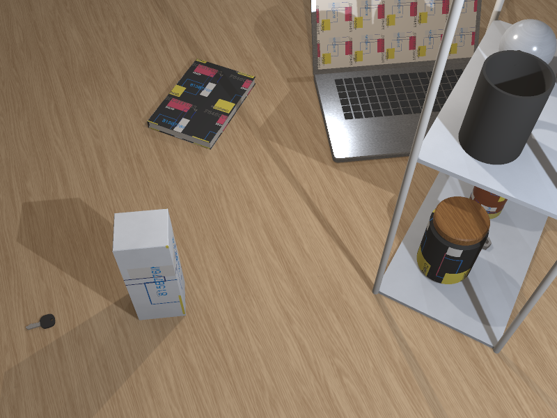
> Estimate the distance from the camera to the ball at (530, 39). (in centimeters) Reply in plain English.
The camera is 73.2 cm from the ball at (530, 39).
> does the camera sit more than 30 cm from the mug at (501, 112)
Yes
> camera distance: the spot at pixel (548, 119) less than the spot at pixel (85, 302)?
Yes
> Report the depth difference of the spot at pixel (289, 190) with respect to the jar at (453, 240). (in centimeters) Reply in plain English.
Depth difference is 20.9 cm.
